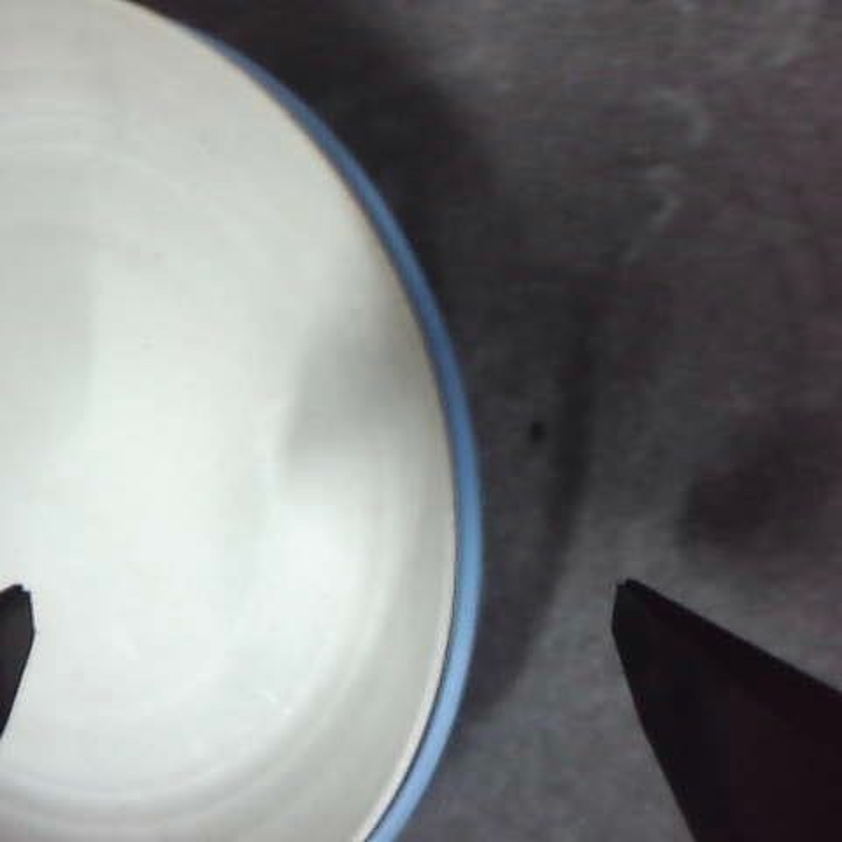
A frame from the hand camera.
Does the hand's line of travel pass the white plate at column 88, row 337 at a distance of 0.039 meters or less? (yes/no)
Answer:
No.
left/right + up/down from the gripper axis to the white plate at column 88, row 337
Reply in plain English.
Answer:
The sideways and vertical offset from the gripper's axis to the white plate at column 88, row 337 is 2.2 inches to the left and 0.9 inches up.
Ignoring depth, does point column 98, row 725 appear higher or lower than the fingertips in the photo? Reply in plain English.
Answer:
Point column 98, row 725 is lower in the photo.
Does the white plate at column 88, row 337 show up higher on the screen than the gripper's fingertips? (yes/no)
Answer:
Yes.
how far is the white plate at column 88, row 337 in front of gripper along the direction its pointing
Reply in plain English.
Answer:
Moving straight along its axis, the tool tip reaches the level of the white plate at column 88, row 337 after 2.9 inches.
